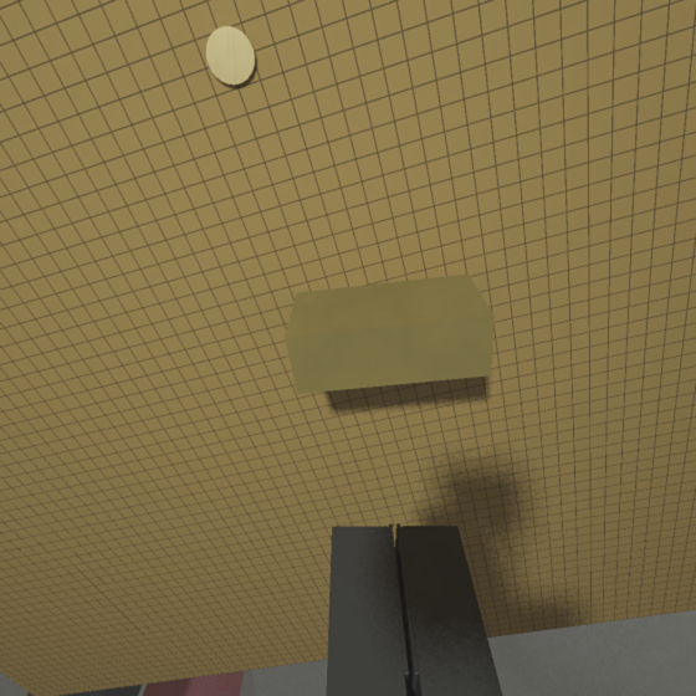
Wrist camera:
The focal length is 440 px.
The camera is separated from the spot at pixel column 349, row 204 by 208 mm.
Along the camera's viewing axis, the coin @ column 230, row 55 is 176 mm out.
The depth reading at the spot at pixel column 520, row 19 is 171 mm.
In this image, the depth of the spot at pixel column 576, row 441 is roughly 284 mm.
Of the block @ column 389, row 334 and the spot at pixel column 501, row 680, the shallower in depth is the block @ column 389, row 334.
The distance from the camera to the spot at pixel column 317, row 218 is 211 mm.
